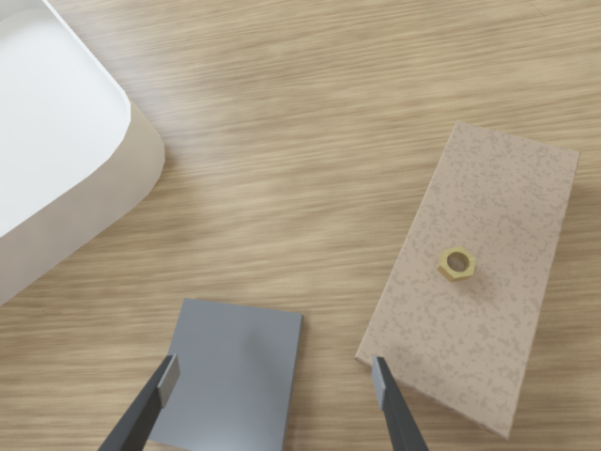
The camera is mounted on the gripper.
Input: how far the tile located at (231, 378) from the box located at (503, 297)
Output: The segment joining the tile located at (231, 378) and the box located at (503, 297) has a length of 0.123 metres.
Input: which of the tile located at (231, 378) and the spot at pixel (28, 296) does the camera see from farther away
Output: Of the two, the tile located at (231, 378) and the spot at pixel (28, 296), the farther is the spot at pixel (28, 296).
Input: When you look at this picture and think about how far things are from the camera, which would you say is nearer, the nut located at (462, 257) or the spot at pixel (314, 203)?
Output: Looking at the nut located at (462, 257) and the spot at pixel (314, 203), the camera sits closer to the nut located at (462, 257).
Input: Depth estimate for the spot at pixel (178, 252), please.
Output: The camera is separated from the spot at pixel (178, 252) by 0.188 metres.
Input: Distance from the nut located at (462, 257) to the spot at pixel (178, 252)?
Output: As the crow flies, the spot at pixel (178, 252) to the nut located at (462, 257) is 0.150 metres.
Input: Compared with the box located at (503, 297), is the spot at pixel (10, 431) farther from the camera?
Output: Yes.
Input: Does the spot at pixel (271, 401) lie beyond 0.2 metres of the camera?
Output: No.
